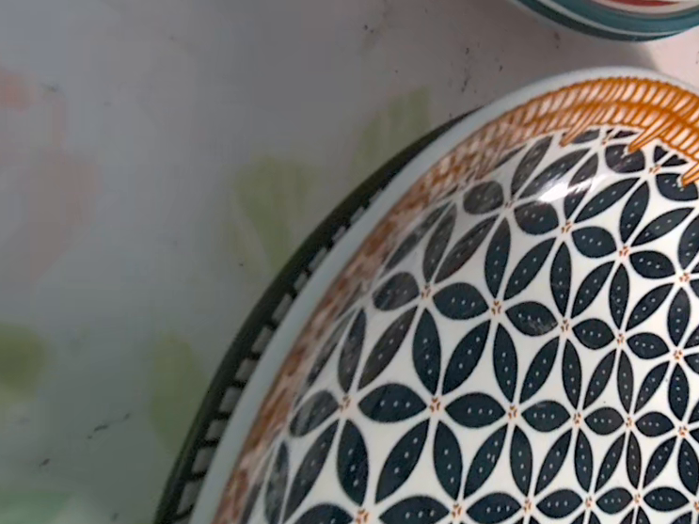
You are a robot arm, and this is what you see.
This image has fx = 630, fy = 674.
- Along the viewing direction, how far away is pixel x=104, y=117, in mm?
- 128 mm
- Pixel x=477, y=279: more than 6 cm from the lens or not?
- yes
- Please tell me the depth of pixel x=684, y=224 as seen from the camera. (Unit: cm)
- 16.1 cm
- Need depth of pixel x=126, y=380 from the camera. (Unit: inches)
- 5.3 in
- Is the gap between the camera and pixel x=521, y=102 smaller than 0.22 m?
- yes
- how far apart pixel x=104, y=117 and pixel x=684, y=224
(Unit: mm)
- 140 mm
